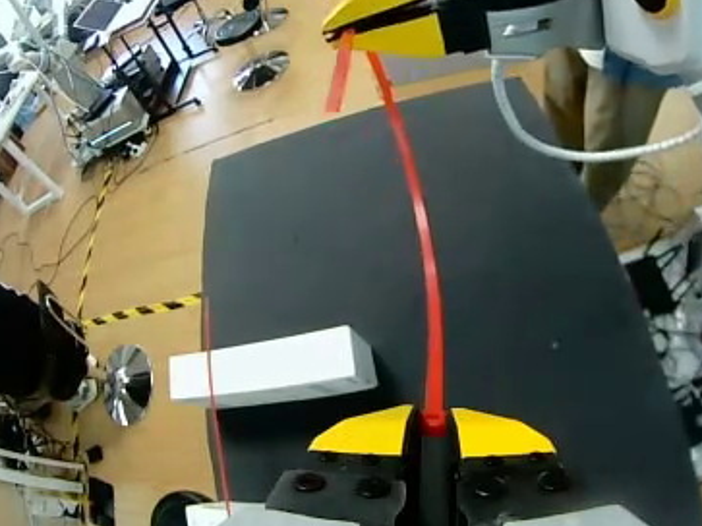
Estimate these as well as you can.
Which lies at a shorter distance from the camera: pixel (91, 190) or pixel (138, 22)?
pixel (138, 22)

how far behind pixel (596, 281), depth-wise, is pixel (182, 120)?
1.84 m

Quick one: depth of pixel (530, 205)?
0.60 m

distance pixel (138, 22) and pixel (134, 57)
0.49 m

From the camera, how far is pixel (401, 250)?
0.64 m

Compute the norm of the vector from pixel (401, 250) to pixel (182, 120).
2.26 m

